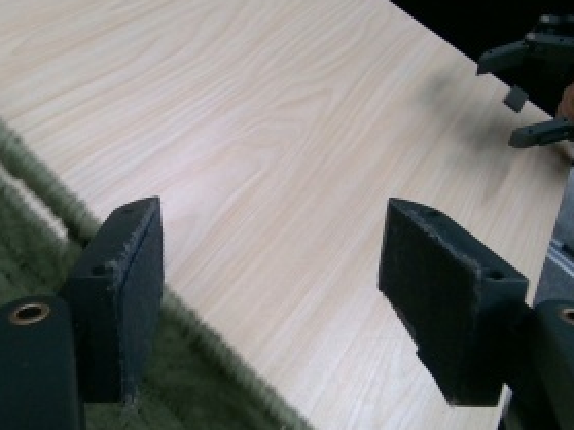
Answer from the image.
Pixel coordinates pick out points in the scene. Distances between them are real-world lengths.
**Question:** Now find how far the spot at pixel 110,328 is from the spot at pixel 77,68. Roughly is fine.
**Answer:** around 0.31 m

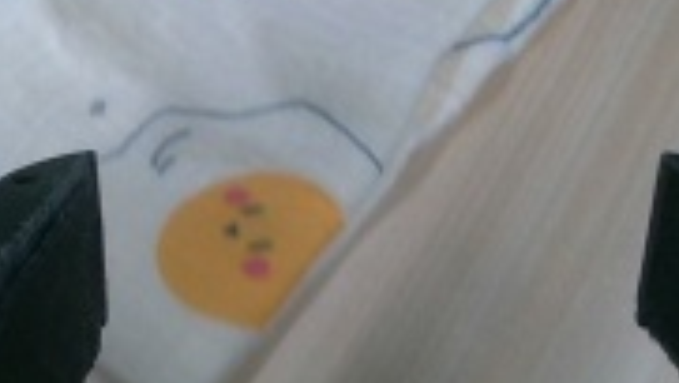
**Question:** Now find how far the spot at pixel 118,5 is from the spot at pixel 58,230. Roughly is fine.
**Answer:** around 0.11 m

